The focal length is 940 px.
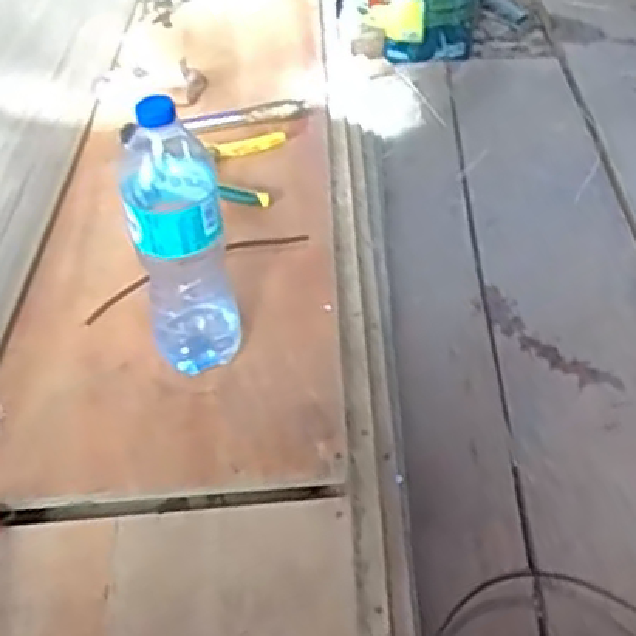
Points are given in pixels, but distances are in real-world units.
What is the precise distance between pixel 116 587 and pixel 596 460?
2.165 feet

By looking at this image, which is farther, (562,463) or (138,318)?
(562,463)

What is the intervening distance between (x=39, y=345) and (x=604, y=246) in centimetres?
89.5

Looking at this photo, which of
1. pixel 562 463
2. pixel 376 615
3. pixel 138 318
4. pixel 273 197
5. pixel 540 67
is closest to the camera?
pixel 376 615

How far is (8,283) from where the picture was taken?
3.191 feet

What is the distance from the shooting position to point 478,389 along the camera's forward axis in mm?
1263

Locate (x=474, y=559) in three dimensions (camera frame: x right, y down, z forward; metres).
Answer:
(0.180, 0.273, 1.094)

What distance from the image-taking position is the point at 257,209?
1059mm

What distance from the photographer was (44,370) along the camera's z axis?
3.019ft

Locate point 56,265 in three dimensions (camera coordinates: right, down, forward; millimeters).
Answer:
(-276, -59, 1030)

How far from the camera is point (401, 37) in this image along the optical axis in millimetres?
1963

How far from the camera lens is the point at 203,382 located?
34.91 inches

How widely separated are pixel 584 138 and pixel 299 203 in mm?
830

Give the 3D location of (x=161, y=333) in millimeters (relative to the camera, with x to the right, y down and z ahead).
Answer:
(-142, 12, 884)

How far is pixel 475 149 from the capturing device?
1677 millimetres

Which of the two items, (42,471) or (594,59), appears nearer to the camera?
(42,471)

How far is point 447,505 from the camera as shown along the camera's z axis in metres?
1.134

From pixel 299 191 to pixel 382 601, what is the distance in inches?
18.76

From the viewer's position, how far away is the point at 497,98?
182.2 cm

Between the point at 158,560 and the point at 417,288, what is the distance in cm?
75.6

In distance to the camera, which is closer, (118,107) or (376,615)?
(376,615)

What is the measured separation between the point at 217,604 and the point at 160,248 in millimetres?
277

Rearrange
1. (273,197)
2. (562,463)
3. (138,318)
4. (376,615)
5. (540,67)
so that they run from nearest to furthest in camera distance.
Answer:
(376,615) < (138,318) < (273,197) < (562,463) < (540,67)
